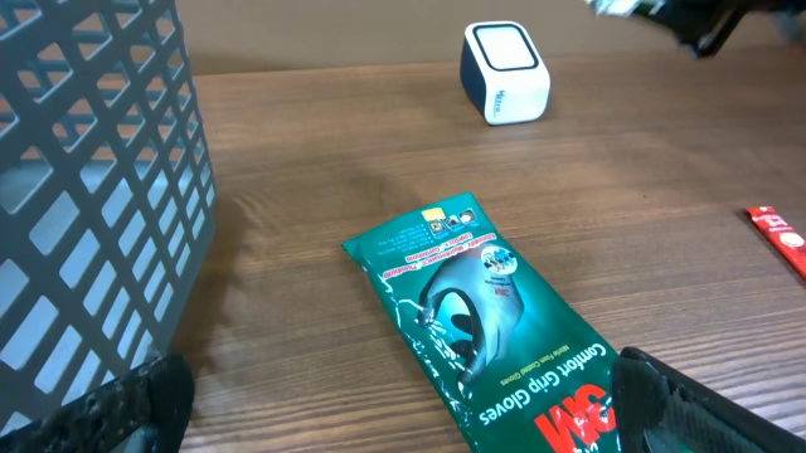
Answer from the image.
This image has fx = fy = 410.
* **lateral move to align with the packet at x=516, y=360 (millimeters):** 79 right
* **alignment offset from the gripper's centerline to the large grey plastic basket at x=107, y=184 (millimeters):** 141 left, 6 up
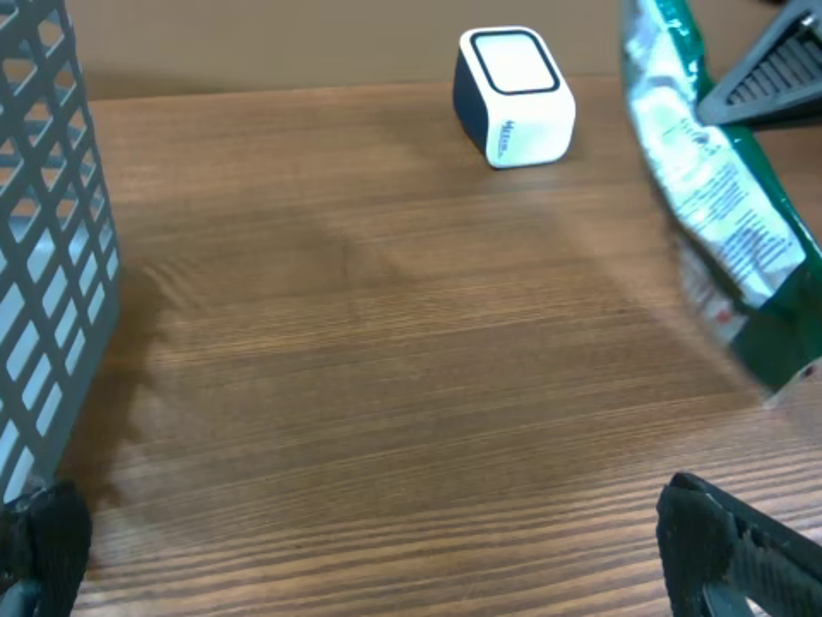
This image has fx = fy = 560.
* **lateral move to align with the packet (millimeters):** 211 right
